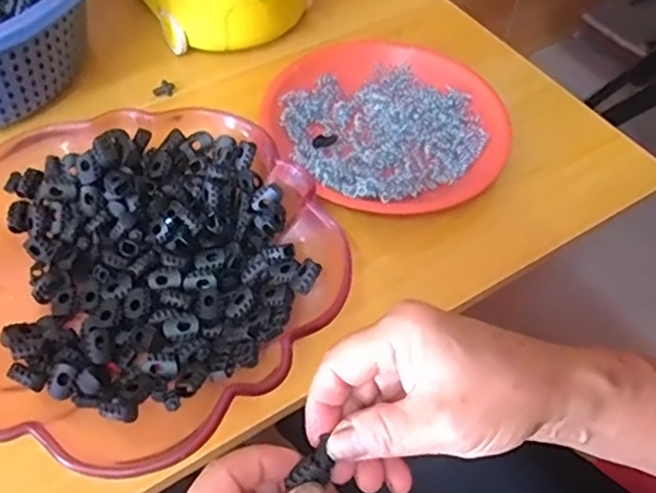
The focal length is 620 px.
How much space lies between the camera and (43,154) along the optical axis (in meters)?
0.426

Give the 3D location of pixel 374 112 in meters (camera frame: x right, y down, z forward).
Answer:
(0.038, -0.112, 0.526)

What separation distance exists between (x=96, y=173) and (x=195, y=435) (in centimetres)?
20.2

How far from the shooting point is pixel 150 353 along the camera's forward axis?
37.4 cm

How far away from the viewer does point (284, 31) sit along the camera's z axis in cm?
59.3

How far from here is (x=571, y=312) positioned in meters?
0.954

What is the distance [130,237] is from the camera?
0.409 m

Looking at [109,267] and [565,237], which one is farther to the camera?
[565,237]

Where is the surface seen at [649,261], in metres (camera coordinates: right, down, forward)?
(0.568, 0.027, 1.125)

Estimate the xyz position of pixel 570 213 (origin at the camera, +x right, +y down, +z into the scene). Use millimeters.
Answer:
(183, -25, 482)

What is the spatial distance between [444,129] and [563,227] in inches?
4.82

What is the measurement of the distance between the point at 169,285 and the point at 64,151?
0.127 meters

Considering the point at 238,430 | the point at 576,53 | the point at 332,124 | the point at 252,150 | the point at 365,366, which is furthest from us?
the point at 576,53

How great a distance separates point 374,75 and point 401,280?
209mm

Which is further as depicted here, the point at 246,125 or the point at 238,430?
the point at 246,125

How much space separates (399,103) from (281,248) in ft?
0.659

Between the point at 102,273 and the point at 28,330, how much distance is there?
57 mm

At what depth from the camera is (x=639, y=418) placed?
28.5 cm

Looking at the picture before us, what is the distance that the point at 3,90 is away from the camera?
1.535ft

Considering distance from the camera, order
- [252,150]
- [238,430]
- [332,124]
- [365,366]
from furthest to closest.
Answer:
1. [332,124]
2. [252,150]
3. [238,430]
4. [365,366]

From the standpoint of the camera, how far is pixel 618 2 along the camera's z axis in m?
1.432

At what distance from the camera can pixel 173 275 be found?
0.400m

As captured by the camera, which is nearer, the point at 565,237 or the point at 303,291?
the point at 303,291
